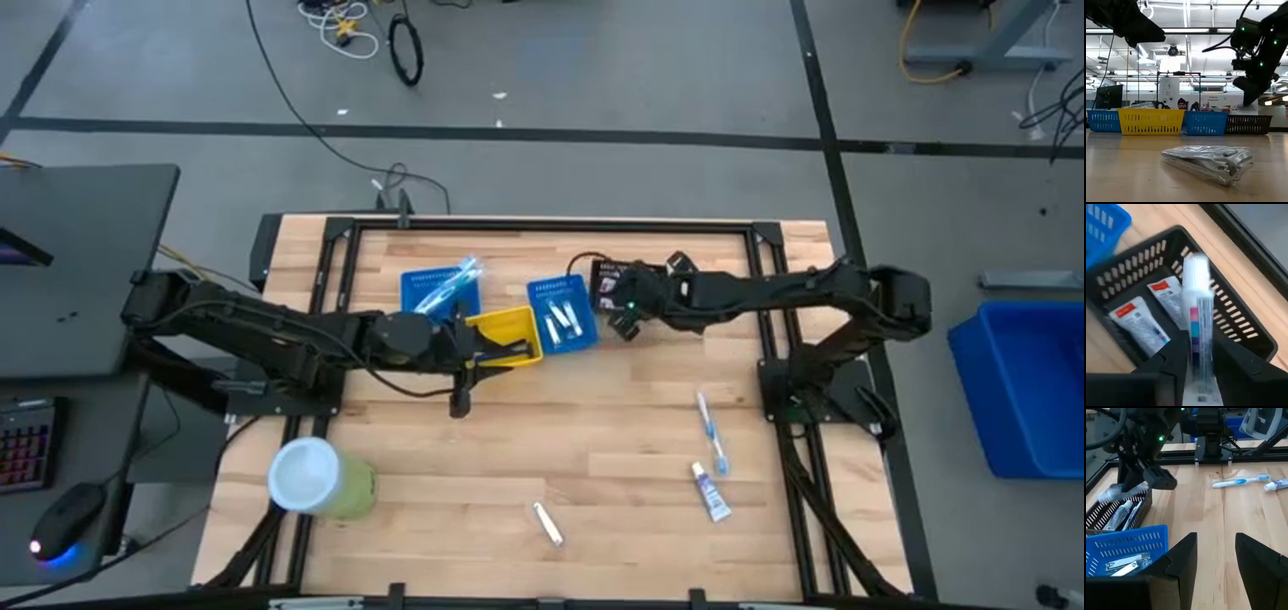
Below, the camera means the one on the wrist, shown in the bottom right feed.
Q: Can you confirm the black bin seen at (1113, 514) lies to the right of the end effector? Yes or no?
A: No.
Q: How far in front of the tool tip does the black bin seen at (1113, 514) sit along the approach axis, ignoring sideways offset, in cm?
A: 31.0 centimeters.
